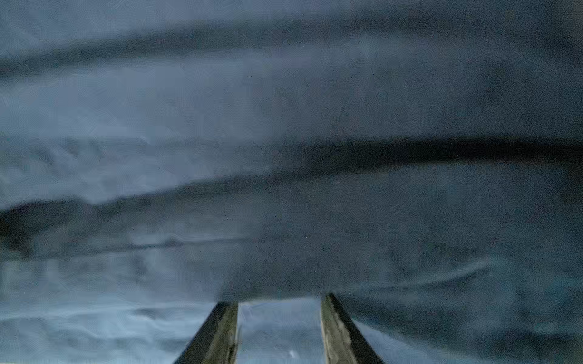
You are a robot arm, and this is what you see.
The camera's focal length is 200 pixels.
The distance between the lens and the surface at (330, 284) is 86 millimetres.
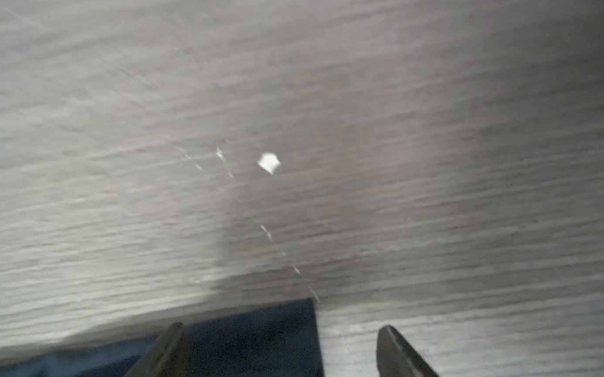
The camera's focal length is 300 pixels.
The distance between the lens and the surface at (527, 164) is 111 millimetres.
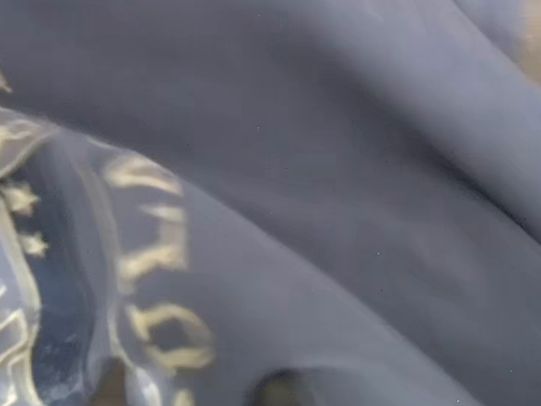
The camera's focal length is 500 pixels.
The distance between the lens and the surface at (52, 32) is 155 millimetres.
